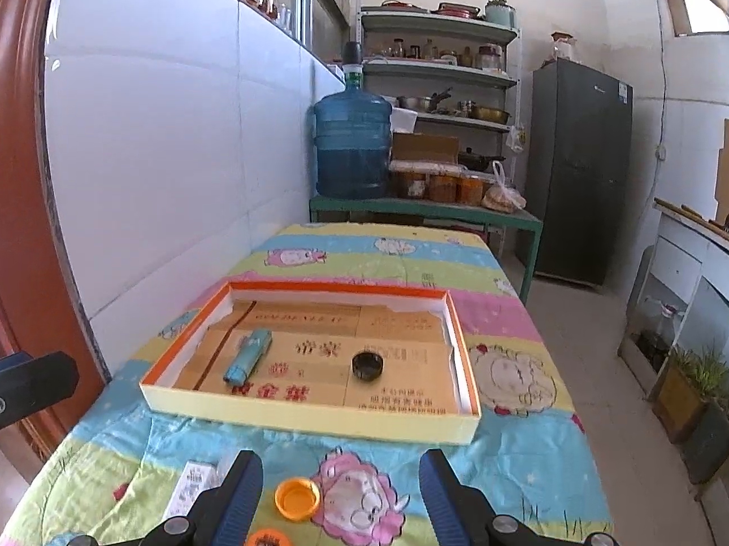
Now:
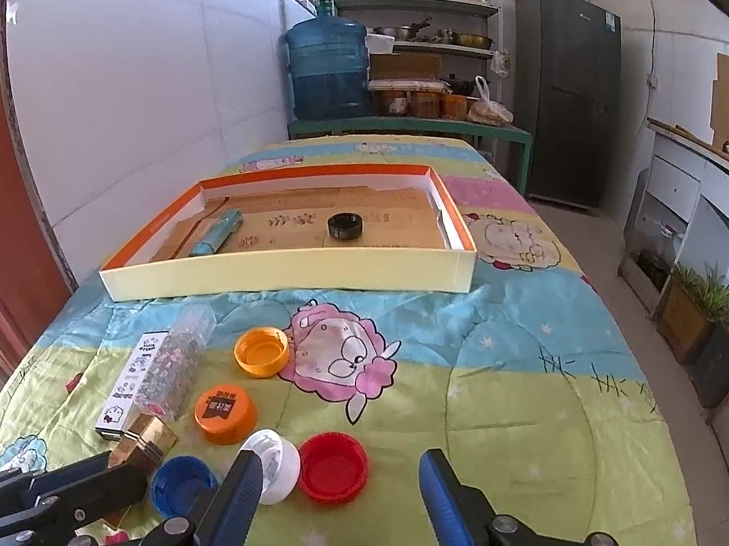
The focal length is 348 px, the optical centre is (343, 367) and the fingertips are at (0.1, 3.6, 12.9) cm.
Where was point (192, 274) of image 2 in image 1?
[232, 410]
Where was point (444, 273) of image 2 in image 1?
[451, 430]
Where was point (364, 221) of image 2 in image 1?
[384, 361]
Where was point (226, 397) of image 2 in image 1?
[271, 541]
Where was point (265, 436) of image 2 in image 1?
out of view
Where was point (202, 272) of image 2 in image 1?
[241, 410]
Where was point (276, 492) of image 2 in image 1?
out of view
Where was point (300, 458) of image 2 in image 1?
out of view
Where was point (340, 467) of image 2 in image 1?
out of view
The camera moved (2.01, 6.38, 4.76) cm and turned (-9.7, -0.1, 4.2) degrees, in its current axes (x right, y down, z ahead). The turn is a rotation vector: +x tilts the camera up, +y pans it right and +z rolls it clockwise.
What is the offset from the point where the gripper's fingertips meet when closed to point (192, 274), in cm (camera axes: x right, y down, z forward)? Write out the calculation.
Same point in image 1: (232, 410)
Lens distortion: too large to triangulate
Estimated depth ≈ 23.7 cm
Right of the camera ≈ -11.3 cm
Down from the camera ≈ -6.9 cm
From the fingertips = (right, down, depth) − fingertips = (-11.3, -6.9, 23.7) − (0.1, 3.6, 12.9) = (-11.4, -10.5, 10.8) cm
Would closing now pinch that exact spot? no
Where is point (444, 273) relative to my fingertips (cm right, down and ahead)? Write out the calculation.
Same point in image 1: (451, 430)
Lens distortion: too large to triangulate
Estimated depth ≈ 22.3 cm
Right of the camera ≈ 6.9 cm
Down from the camera ≈ -6.4 cm
From the fingertips = (right, down, depth) − fingertips = (6.9, -6.4, 22.3) − (0.1, 3.6, 12.9) = (6.8, -10.0, 9.4) cm
Would closing now pinch that exact spot? no
